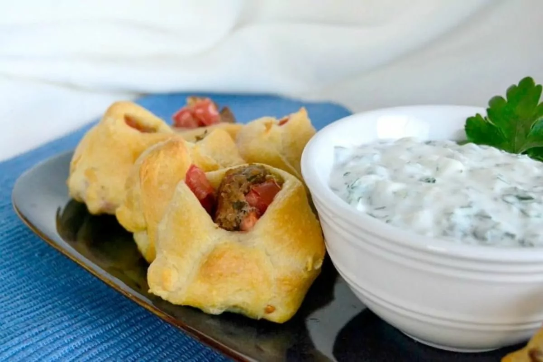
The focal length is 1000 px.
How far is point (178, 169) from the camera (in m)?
0.358
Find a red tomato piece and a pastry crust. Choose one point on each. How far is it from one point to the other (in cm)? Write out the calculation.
Red tomato piece: at (201, 187), depth ≈ 35.6 cm
Pastry crust: at (239, 256), depth ≈ 33.2 cm
Gap in the image plane ≈ 2.7 cm
Depth gap = 35.6 - 33.2 = 2.4 cm
Straight-line distance = √(gap in the image plane² + depth gap²) = √(2.7² + 2.4²) = 3.6 cm
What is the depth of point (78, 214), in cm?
40.6
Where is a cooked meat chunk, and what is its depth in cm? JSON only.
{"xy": [239, 200], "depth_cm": 34.3}
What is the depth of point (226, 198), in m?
0.345
